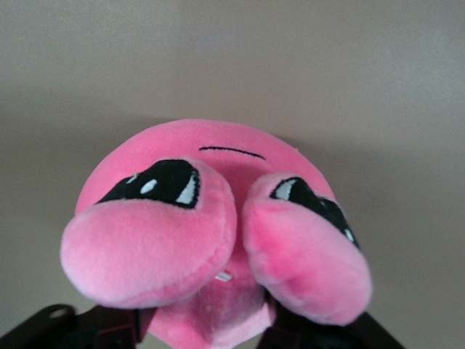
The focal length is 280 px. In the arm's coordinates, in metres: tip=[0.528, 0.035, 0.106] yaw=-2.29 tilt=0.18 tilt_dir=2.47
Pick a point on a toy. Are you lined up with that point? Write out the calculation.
Toy: pixel (204, 216)
Where the gripper would land: (215, 278)
Gap right in the image: about 0.001 m
Gap up in the image: about 0.069 m
Image right, in the arm's axes = (cos(yaw), sin(yaw)) = (cos(-2.29), sin(-2.29)) = (-0.659, -0.752)
Image up, in the arm's axes = (-sin(yaw), cos(yaw)) = (0.752, -0.659)
Move = gap right * image right + gap up * image up = 0.001 * (-0.659, -0.752) + 0.069 * (0.752, -0.659) = (0.051, -0.046) m
Target = tip + move = (0.528, 0.035) + (0.051, -0.046) = (0.579, -0.011) m
Length of the move = sqrt(0.051^2 + (-0.046)^2) = 0.069 m
Lined up (within 0.02 m)? 0.069 >= 0.02, so no
